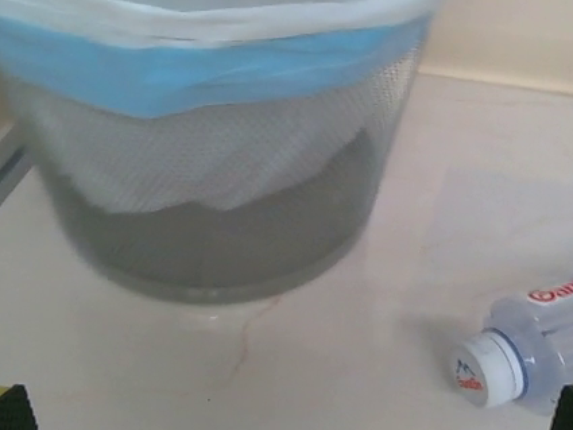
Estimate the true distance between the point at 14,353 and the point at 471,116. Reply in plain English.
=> 14.3 inches or so.
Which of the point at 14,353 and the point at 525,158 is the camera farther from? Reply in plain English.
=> the point at 525,158
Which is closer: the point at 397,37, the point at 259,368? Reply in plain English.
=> The point at 397,37.
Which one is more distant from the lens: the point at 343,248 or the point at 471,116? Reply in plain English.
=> The point at 471,116 sits farther back.
